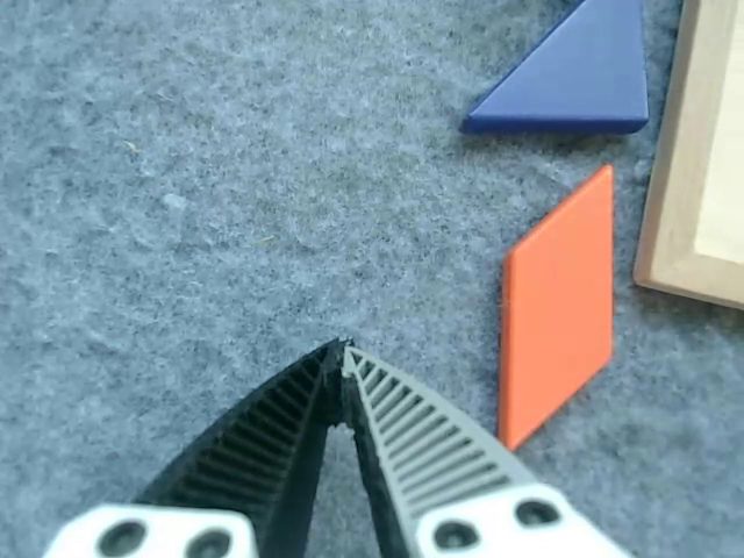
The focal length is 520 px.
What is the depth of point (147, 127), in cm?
13.9
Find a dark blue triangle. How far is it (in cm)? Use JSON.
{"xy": [579, 84], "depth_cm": 13.1}
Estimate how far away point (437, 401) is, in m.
0.10
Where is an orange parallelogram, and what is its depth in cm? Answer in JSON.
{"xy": [556, 320], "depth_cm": 12.7}
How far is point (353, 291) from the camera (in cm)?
13.6
